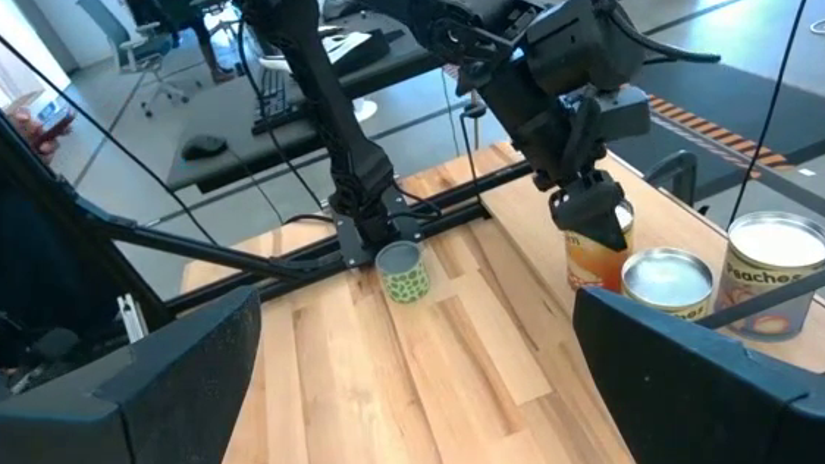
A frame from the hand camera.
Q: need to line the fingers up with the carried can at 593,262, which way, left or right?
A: The carried can at 593,262? right.
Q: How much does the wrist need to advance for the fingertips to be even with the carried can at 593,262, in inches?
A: Estimated 13.4 in.
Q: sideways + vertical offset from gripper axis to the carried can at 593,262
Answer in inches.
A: Go 8.2 in right and 5.9 in down.
